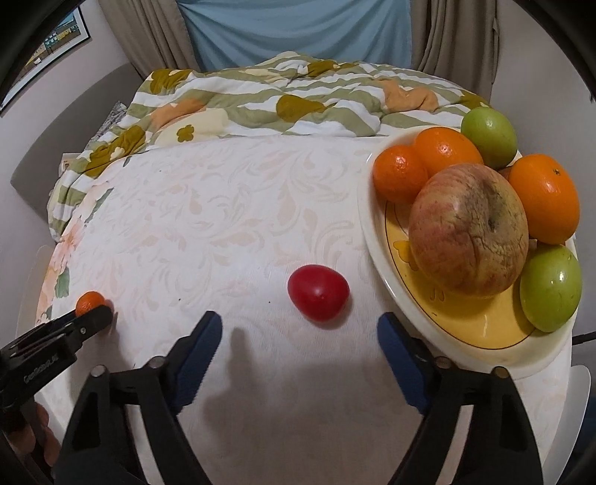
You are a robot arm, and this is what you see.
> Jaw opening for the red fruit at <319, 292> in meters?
0.032m
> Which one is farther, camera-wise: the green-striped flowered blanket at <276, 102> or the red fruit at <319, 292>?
the green-striped flowered blanket
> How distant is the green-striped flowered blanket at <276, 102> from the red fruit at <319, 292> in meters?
0.629m
